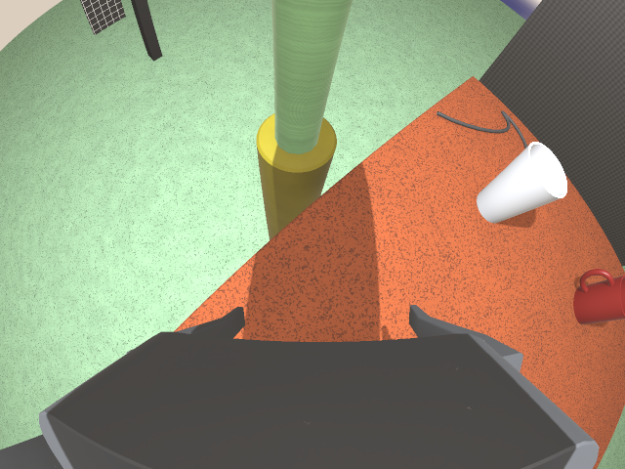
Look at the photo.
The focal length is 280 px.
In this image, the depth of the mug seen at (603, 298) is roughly 23.2 cm.
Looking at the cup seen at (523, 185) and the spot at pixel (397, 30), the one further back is the spot at pixel (397, 30).
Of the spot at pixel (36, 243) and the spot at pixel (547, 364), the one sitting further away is the spot at pixel (36, 243).
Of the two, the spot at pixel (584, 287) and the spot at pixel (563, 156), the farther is the spot at pixel (563, 156).
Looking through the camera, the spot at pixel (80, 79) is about 108.7 cm away.
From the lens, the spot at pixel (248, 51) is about 121.4 cm away.
